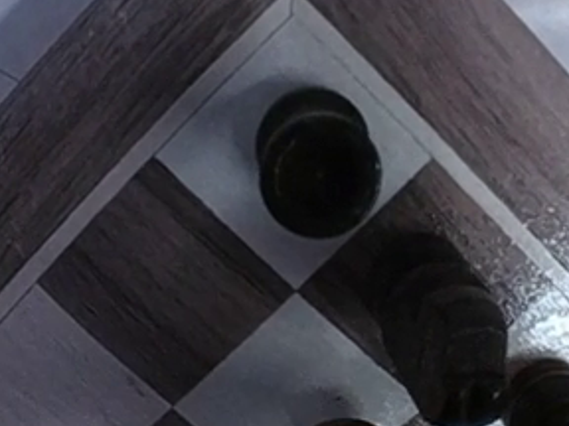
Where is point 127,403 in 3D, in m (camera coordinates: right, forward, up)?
(-0.027, 0.115, -0.033)

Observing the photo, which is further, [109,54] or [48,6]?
[48,6]

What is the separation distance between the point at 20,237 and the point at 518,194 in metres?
0.081

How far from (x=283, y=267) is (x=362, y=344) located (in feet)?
0.060

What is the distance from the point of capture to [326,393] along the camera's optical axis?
115mm

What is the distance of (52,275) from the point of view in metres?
0.110

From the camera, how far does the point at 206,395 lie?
0.115m

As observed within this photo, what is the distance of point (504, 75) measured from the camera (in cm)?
10.3

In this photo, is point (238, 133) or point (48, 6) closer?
point (238, 133)

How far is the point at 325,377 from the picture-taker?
11.4cm

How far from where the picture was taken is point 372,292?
111 millimetres

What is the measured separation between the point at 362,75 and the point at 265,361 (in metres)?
0.049

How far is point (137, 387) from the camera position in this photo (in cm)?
11.4

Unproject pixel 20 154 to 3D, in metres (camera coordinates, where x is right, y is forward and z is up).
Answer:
(-0.042, 0.106, 0.009)

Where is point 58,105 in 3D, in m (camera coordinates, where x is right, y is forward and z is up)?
(-0.035, 0.104, 0.016)

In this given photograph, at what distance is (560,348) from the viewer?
113mm

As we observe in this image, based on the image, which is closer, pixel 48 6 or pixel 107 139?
pixel 107 139

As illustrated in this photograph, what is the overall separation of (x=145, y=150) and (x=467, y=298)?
0.054 meters

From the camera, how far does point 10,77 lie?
128 millimetres
